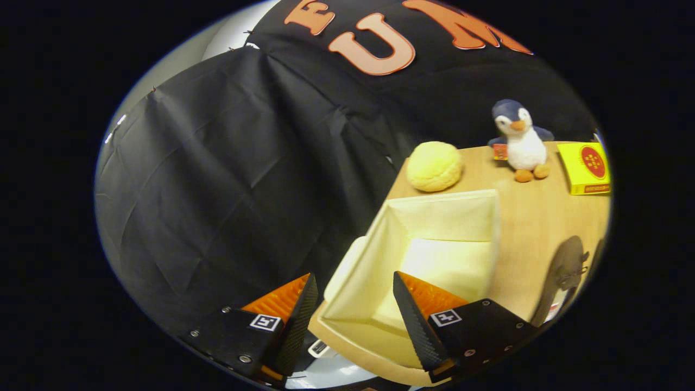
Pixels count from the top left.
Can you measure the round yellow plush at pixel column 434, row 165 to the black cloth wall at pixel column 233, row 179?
666 mm
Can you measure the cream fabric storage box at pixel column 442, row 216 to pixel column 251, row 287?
707 mm
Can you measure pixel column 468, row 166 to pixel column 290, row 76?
922 mm
